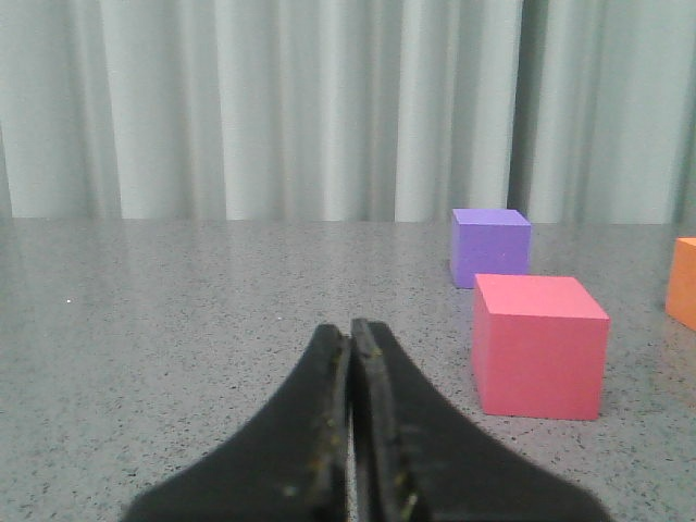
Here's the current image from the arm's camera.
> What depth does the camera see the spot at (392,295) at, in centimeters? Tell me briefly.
46.6 cm.
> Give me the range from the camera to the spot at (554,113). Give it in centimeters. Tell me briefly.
Depth: 67.8 cm.
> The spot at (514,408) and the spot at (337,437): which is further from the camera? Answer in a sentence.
The spot at (514,408) lies farther out.
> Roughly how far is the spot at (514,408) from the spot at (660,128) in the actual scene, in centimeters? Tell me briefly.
About 53.7 cm.
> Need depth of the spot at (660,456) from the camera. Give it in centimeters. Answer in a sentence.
The camera is 26.3 cm from the spot at (660,456).
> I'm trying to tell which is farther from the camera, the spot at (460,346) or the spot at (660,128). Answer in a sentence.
The spot at (660,128) is further.
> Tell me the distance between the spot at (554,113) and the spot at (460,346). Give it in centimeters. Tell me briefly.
Somewhere around 42.3 cm.
